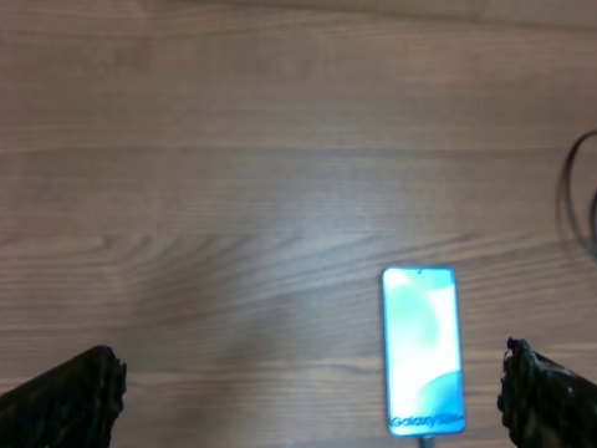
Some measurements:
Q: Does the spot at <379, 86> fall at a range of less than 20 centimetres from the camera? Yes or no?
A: no
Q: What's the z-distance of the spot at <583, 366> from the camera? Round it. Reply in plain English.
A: Roughly 41 centimetres from the viewpoint.
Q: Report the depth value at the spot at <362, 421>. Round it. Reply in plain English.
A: The camera is 38 centimetres from the spot at <362, 421>.
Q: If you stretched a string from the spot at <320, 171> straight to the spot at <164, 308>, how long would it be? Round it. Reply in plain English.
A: About 20 centimetres apart.
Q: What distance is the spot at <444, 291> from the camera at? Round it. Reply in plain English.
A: Approximately 40 centimetres.
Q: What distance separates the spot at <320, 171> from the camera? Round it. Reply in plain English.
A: It's roughly 42 centimetres from the lens.
